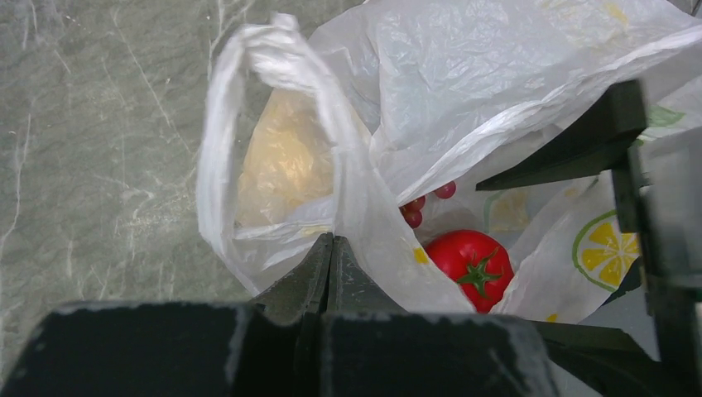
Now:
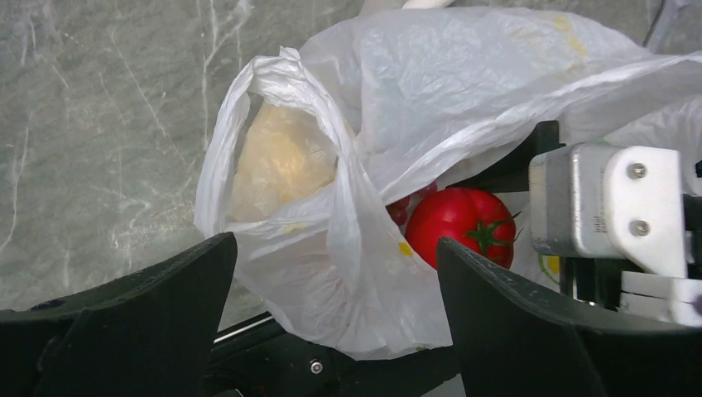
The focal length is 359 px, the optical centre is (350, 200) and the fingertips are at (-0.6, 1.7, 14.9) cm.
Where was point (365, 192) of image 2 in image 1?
[373, 191]
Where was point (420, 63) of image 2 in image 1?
[442, 45]
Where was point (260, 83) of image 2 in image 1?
[251, 58]
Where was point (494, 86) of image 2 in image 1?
[526, 65]
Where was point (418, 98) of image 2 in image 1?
[443, 85]
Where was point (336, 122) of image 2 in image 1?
[339, 108]
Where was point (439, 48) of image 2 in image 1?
[463, 27]
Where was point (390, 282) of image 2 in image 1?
[402, 292]
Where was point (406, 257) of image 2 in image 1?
[420, 265]
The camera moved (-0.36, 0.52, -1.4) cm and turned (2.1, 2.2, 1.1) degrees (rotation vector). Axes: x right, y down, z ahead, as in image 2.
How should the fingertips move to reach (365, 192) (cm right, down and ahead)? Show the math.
Match in image 1: (373, 191)
Lens distortion: small
Corrected for the turn = (373, 191) rotated by (-2.1, -2.2, -1.1) degrees = (359, 204)
Parallax in y = 204 - 192 = 12 px
Pixels from centre = 204 - 200 = 4 px
Depth = (focal length * move down - pixels from centre * move ahead) / parallax = (359 * 0.52 - 4 * (-1.4)) / 12 = (186.68 - (-5.6)) / 12 = 192.28 / 12 = 16.0 cm
Right of the camera = (x - centre x) * depth / focal length = (365 - 350) * 16.0 / 359 = 0.7 cm
Down from the camera = (y - centre y) * depth / focal length = (192 - 200) * 16.0 / 359 = -0.4 cm
From the fingertips = (right, down, depth) - fingertips = (0.7, -0.4, 16.0) - (-0.6, 1.7, 14.9) = (1.3, -2.1, 1.1) cm
If I closed now, would that point be between the fingertips? no
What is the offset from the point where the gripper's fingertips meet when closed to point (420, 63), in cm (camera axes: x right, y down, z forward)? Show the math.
Match in image 1: (442, 45)
Lens distortion: small
Corrected for the turn = (442, 45) rotated by (-2.1, -2.2, -1.1) degrees = (423, 60)
Parallax in x = 423 - 420 = 3 px, too small to triangulate
Depth by eye ~ 21.3 cm
Right of the camera = (x - centre x) * depth / focal length = (420 - 350) * 21.3 / 359 = 4.2 cm
Down from the camera = (y - centre y) * depth / focal length = (63 - 200) * 21.3 / 359 = -8.1 cm
From the fingertips = (right, down, depth) - fingertips = (4.2, -8.1, 21.3) - (-0.6, 1.7, 14.9) = (4.8, -9.8, 6.4) cm
If I closed now, would that point be between the fingertips? no
